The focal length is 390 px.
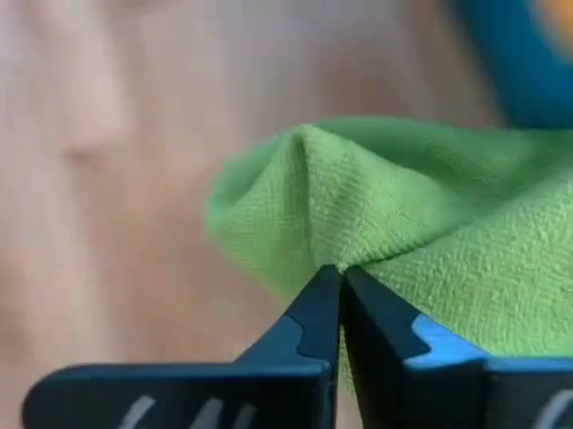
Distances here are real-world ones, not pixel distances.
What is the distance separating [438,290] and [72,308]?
0.556ft

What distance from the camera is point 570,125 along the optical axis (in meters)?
0.130

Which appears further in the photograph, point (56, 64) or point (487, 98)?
point (56, 64)

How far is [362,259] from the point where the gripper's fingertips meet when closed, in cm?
1.2

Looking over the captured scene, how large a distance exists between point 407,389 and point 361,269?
45 millimetres

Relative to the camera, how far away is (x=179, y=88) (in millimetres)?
182

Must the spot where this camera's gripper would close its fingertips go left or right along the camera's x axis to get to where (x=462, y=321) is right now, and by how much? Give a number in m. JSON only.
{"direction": "right", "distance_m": 0.037}

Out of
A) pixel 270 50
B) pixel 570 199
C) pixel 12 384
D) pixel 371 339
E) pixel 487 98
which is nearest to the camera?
pixel 371 339

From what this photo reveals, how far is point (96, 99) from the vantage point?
191 mm

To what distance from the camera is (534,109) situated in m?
0.135

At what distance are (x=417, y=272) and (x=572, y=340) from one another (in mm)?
56

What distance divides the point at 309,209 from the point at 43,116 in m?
0.156

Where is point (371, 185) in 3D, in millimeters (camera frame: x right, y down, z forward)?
(27, -9, 120)

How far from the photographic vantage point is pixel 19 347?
0.196 meters

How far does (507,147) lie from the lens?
13.3 cm

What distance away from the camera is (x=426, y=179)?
0.132m

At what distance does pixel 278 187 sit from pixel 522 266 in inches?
3.13

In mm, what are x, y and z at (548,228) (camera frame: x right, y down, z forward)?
(78, 4, 111)

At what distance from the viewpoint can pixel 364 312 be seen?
7.6 centimetres

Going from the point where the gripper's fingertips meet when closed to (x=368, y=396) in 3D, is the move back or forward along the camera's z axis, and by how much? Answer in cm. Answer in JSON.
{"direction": "back", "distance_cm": 3.1}

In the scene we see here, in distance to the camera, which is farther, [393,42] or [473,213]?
[393,42]

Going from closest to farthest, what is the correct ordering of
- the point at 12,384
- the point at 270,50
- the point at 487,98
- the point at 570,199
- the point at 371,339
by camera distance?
the point at 371,339, the point at 570,199, the point at 487,98, the point at 270,50, the point at 12,384

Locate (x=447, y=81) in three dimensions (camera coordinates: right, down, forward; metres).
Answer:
(0.066, -0.055, 0.155)

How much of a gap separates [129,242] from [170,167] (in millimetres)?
41

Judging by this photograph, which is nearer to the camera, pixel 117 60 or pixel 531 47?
pixel 531 47

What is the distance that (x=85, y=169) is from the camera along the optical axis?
0.191 metres

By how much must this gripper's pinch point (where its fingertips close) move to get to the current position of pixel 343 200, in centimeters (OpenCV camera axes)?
(0.3, -2.3, 1.2)
